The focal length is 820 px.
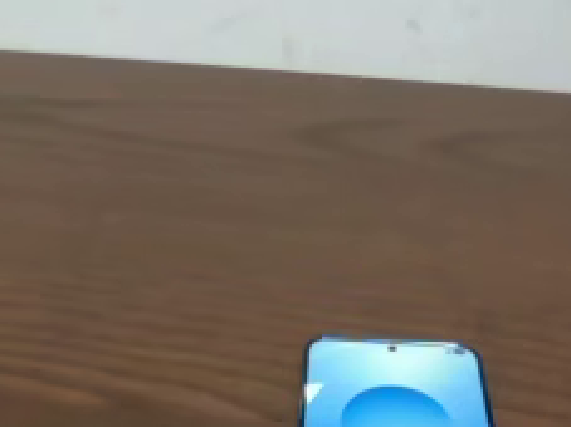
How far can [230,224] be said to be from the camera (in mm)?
439

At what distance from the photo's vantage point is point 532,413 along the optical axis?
33.2 centimetres

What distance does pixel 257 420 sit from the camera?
0.322m

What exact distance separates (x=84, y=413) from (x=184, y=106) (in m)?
0.283

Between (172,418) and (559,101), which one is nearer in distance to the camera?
(172,418)

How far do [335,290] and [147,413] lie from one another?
0.115 meters

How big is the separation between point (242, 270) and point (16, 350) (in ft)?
0.374

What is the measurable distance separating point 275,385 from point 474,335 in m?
0.096

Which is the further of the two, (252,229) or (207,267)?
(252,229)

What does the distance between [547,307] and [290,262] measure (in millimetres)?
126

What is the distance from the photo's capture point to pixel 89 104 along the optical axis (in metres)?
0.558

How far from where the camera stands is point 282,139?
1.726ft

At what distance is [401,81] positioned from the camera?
0.610 meters

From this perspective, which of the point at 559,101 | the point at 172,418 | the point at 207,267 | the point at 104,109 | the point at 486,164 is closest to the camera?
the point at 172,418

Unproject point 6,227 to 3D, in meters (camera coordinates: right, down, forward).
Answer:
(-0.146, 0.007, 0.428)

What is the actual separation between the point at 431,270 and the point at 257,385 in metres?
0.120

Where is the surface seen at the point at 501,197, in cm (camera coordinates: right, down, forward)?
(12.6, -0.9, 47.6)

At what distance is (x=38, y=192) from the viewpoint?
46.1 centimetres

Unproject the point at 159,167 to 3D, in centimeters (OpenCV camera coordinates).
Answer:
(-7.5, -2.8, 48.8)

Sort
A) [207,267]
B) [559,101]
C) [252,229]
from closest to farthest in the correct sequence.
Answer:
1. [207,267]
2. [252,229]
3. [559,101]

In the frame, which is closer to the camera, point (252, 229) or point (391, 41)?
point (252, 229)

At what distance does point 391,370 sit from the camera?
0.336m

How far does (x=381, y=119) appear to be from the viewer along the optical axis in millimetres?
553
